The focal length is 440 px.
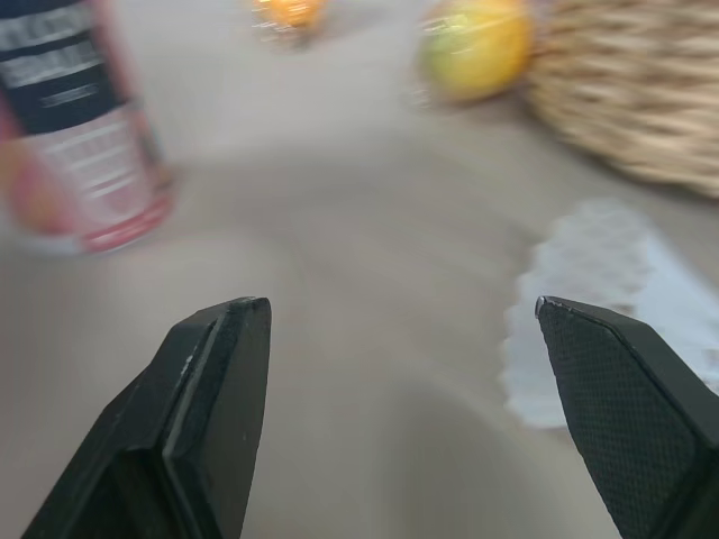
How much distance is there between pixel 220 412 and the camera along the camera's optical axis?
0.064 metres

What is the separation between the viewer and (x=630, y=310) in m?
0.147

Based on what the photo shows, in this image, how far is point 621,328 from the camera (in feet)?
0.247

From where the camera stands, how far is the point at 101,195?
0.571 ft

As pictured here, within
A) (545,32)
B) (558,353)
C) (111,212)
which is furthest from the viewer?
(545,32)

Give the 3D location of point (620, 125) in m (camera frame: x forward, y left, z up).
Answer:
(0.200, -0.119, 0.067)

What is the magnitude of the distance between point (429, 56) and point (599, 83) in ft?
0.332

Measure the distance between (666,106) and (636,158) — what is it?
0.94 inches

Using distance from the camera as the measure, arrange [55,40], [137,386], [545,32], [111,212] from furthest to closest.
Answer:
[545,32] > [111,212] > [55,40] > [137,386]

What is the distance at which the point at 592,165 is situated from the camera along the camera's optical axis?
0.748 ft

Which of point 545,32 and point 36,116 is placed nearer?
point 36,116

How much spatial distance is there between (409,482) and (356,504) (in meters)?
0.016

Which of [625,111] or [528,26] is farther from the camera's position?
[528,26]

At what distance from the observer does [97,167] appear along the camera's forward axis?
168 mm

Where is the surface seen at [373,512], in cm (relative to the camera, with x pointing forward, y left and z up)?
(10.3, -0.3, -5.6)

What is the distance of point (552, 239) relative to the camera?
0.182m

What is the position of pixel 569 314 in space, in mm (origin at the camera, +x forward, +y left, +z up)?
(90, -43, -9)

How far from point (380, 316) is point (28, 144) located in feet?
0.450

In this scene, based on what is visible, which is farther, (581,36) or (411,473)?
(581,36)

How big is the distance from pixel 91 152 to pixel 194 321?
0.126 m

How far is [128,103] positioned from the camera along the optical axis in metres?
0.170

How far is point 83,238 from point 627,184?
0.247 metres

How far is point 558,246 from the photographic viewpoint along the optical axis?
0.174m
